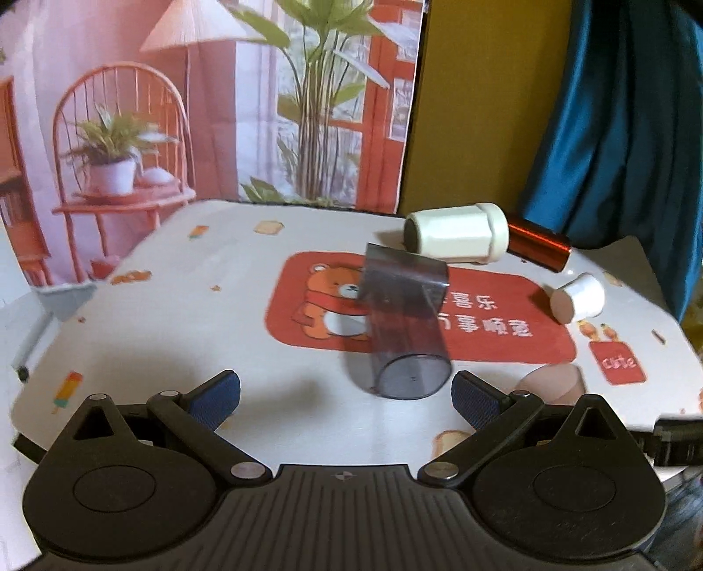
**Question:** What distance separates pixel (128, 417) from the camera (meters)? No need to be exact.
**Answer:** 0.08 m

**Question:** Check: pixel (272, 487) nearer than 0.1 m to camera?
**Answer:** yes

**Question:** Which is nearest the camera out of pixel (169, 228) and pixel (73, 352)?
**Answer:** pixel (73, 352)

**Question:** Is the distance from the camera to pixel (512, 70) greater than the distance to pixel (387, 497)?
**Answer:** yes

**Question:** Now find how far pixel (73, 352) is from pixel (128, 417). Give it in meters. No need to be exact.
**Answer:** 0.28 m

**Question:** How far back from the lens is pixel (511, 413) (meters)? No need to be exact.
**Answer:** 0.08 m

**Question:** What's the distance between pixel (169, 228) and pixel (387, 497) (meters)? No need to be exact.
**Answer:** 0.54 m

